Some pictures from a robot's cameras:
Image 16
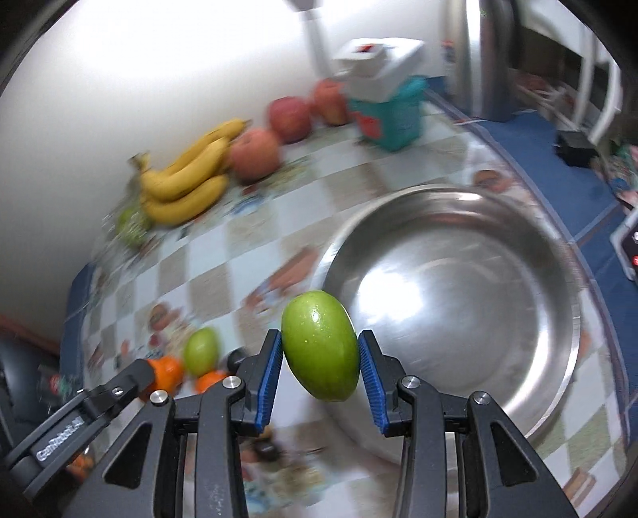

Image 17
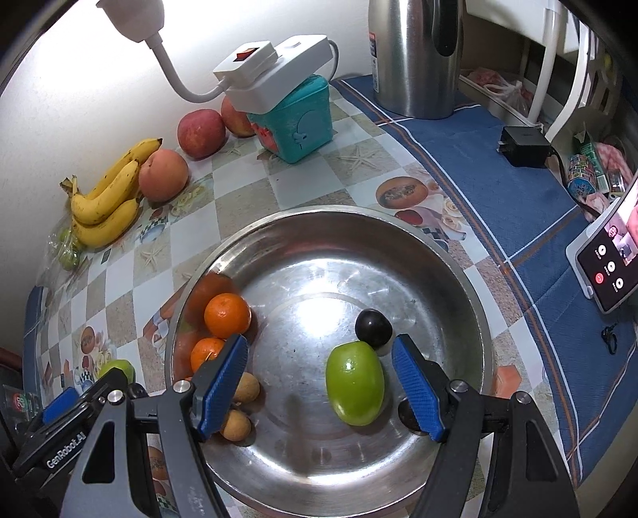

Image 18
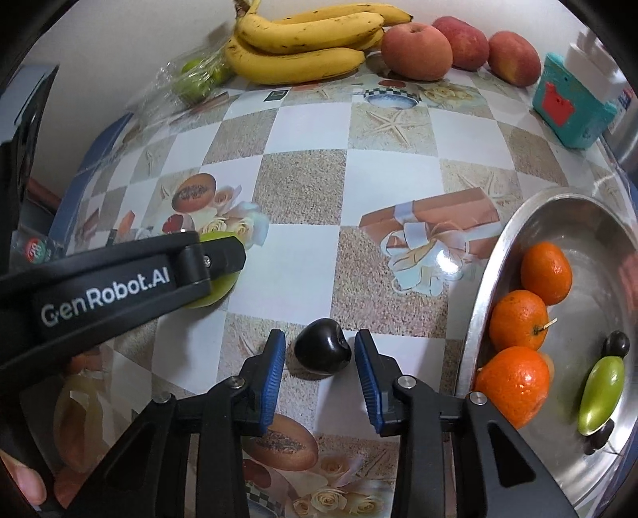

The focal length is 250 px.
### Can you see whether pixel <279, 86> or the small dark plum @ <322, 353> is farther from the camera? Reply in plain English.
Comparing the small dark plum @ <322, 353> and pixel <279, 86>, the more distant object is pixel <279, 86>.

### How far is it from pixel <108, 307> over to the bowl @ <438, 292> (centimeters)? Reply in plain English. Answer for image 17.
The vector from pixel <108, 307> to the bowl @ <438, 292> has a length of 36.9 centimetres.

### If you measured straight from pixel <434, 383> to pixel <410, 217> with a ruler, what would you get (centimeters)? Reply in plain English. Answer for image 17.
A straight line from pixel <434, 383> to pixel <410, 217> would be 16.4 centimetres long.

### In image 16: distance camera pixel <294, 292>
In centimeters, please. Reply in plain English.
Pixel <294, 292> lies at roughly 23.1 centimetres from the camera.

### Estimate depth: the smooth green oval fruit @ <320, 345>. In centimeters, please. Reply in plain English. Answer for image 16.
Looking through the camera, the smooth green oval fruit @ <320, 345> is about 10.4 centimetres away.

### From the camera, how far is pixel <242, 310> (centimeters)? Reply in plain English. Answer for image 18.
Pixel <242, 310> has a depth from the camera of 14.8 centimetres.

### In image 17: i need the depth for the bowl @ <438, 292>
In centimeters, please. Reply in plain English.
The range from the camera to the bowl @ <438, 292> is 16.0 centimetres.

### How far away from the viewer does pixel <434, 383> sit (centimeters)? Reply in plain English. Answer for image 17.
Along the camera's viewing axis, pixel <434, 383> is 7.3 centimetres out.

